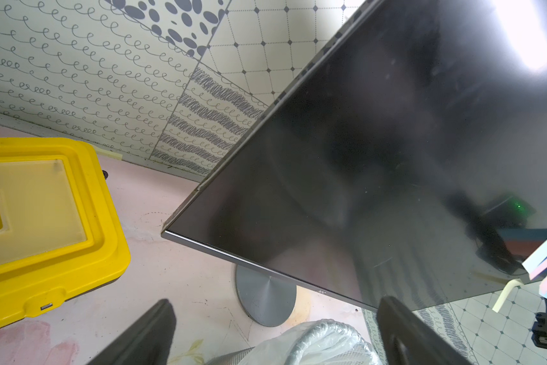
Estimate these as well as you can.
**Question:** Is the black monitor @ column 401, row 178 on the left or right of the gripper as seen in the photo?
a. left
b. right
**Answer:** b. right

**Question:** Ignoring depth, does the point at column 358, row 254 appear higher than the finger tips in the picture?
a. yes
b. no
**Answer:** a. yes

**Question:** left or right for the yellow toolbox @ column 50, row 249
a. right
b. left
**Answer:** b. left

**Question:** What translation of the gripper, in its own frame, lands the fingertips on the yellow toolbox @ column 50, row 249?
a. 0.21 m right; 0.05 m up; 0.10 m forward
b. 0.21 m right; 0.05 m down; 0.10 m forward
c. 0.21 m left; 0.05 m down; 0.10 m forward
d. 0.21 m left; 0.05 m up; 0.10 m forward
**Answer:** c. 0.21 m left; 0.05 m down; 0.10 m forward

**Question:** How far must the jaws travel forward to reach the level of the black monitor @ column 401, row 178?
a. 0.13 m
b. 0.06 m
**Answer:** a. 0.13 m

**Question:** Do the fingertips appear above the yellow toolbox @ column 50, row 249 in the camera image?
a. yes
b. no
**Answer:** b. no

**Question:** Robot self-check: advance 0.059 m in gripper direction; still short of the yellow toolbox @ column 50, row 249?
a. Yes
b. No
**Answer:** a. Yes

